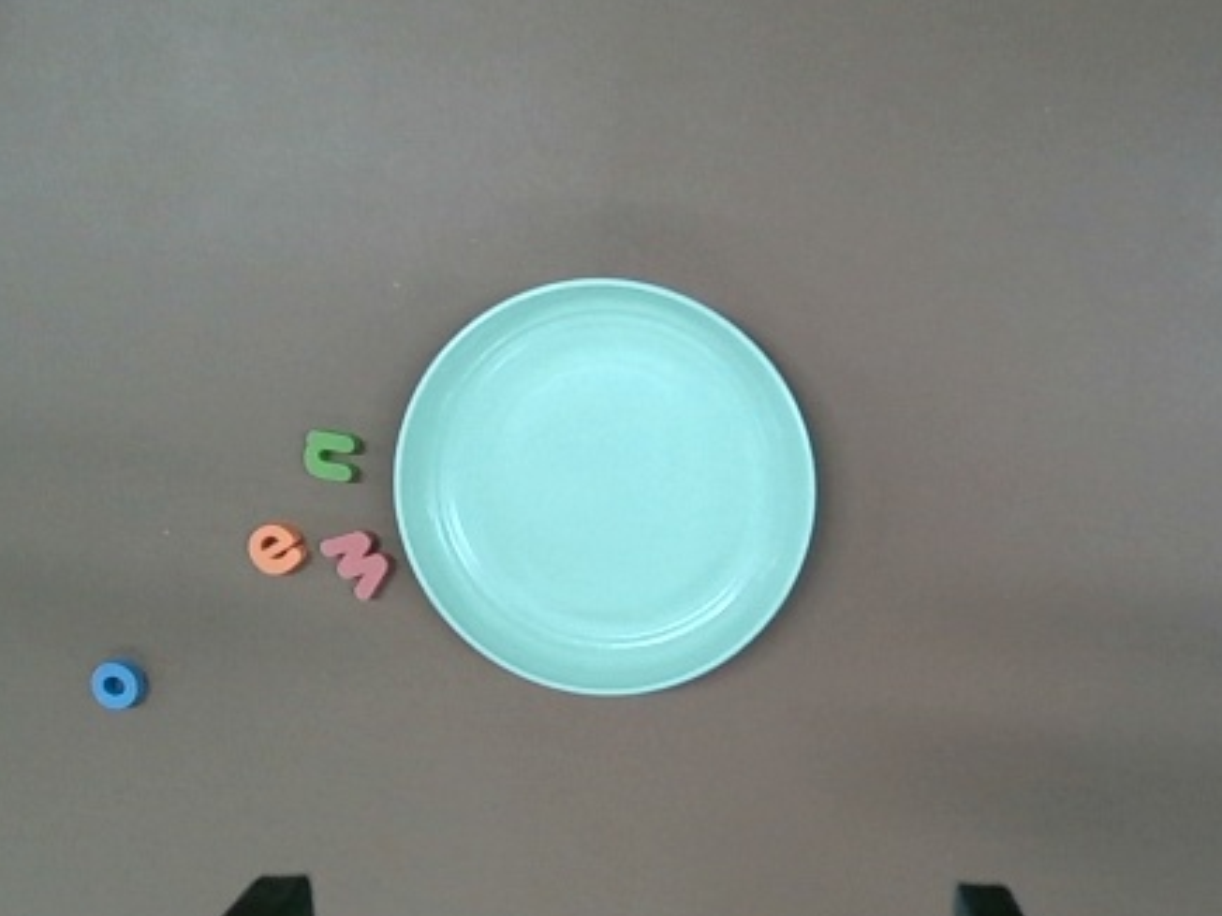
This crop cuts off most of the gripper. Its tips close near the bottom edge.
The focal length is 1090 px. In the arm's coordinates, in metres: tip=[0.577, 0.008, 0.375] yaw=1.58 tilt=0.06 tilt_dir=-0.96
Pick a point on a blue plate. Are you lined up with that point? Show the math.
Blue plate: at (605, 459)
Spot straight below the gripper: (725, 519)
Offset right in the image ≈ -0.058 m
Offset up in the image ≈ 0.030 m
Image right, in the arm's axes = (cos(yaw), sin(yaw)) = (cos(1.58), sin(1.58)) = (-0.009, 1.000)
Image up, in the arm's axes = (-sin(yaw), cos(yaw)) = (-1.000, -0.009)
Move = offset right × image right + offset up × image up = -0.058 × (-0.009, 1.000) + 0.030 × (-1.000, -0.009) = (-0.029, -0.058) m
Goal = tip + move = (0.577, 0.008) + (-0.029, -0.058) = (0.548, -0.050) m
Length of the move = √((-0.029)² + (-0.058)²) = 0.065 m
Lined up (within 0.02 m)? 0.065 ≥ 0.02, so no
